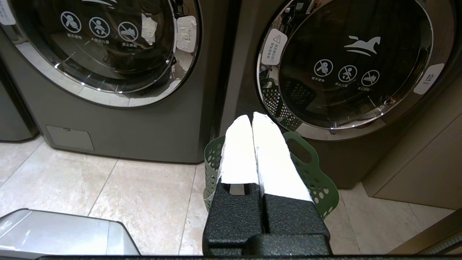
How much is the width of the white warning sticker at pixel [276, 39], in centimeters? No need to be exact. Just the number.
5
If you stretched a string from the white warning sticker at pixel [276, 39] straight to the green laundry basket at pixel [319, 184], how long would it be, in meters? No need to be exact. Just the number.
0.47
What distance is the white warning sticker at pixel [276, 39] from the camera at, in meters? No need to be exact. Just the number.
0.64
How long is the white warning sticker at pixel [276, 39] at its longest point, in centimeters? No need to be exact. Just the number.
9
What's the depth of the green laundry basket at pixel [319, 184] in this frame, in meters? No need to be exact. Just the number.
0.76
